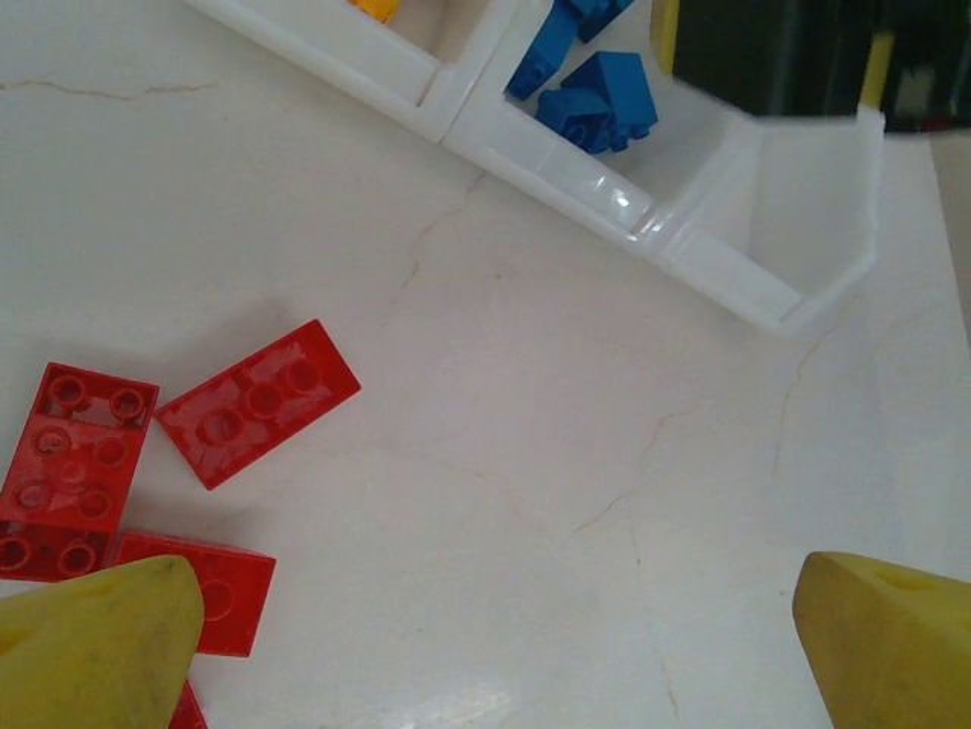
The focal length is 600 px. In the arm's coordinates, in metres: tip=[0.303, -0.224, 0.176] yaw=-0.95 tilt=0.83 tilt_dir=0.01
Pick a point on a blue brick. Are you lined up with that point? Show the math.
Blue brick: at (578, 114)
Spot straight below the gripper: (274, 529)
Gap right in the image: about 0.118 m
Gap up in the image: about 0.187 m
Image right, in the arm's axes = (cos(yaw), sin(yaw)) = (cos(-0.95), sin(-0.95)) = (0.582, -0.813)
Image up, in the arm's axes = (-sin(yaw), cos(yaw)) = (0.813, 0.582)
Move = gap right * image right + gap up * image up = 0.118 * (0.582, -0.813) + 0.187 * (0.813, 0.582) = (0.221, 0.013) m
New position = tip + move = (0.303, -0.224) + (0.221, 0.013) = (0.524, -0.211) m
Distance to move = sqrt(0.221^2 + 0.013^2) = 0.221 m
Lined up (within 0.02 m)? 0.221 >= 0.02, so no
